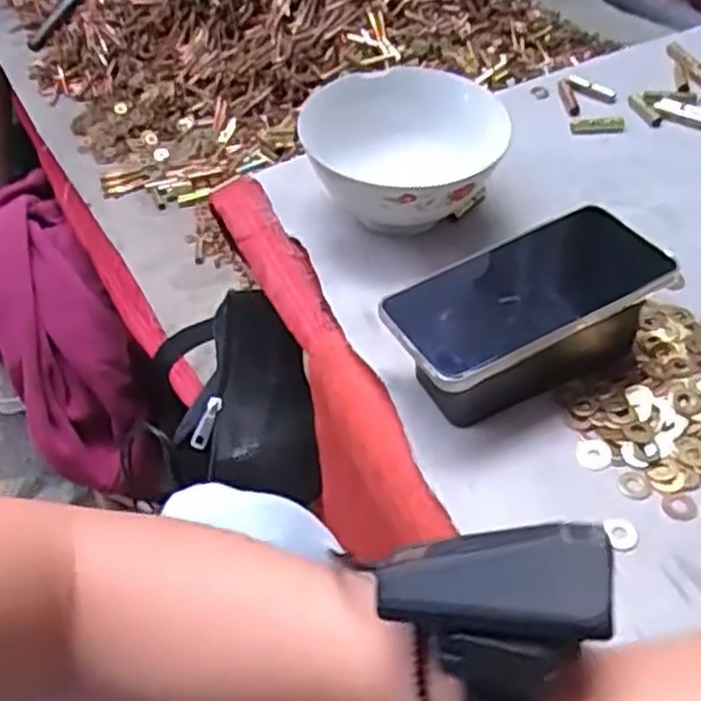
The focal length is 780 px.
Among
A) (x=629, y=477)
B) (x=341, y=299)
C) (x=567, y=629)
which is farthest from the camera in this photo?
(x=341, y=299)

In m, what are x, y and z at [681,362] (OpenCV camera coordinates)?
(0.197, 0.007, 0.472)

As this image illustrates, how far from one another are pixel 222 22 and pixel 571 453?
0.897 metres

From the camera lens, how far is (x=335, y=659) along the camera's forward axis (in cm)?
26.5

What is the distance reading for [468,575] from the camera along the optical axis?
0.239m

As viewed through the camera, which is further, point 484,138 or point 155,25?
point 155,25

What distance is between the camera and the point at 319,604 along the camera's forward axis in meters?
0.276

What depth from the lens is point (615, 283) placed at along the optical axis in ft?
1.451

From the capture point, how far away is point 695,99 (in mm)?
679

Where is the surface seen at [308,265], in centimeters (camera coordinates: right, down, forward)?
(-3.0, -6.0, 54.7)

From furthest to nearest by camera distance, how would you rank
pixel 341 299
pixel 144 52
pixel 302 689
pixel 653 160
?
pixel 144 52, pixel 653 160, pixel 341 299, pixel 302 689

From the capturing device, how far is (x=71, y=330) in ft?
3.251

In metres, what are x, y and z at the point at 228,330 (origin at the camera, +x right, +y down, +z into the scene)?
(-0.111, -0.019, 0.707)

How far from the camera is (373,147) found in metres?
0.599

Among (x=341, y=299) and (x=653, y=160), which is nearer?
(x=341, y=299)

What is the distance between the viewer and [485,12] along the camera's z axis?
1168 mm

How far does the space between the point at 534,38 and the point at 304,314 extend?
851mm

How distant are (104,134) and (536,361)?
2.726 feet

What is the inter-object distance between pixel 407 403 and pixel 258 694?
22.5 cm

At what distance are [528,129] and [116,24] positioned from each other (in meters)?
0.748

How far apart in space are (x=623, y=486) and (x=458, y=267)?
0.498 feet

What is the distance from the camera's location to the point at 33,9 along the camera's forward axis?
1305mm

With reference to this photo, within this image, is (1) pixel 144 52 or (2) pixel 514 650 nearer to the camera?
(2) pixel 514 650
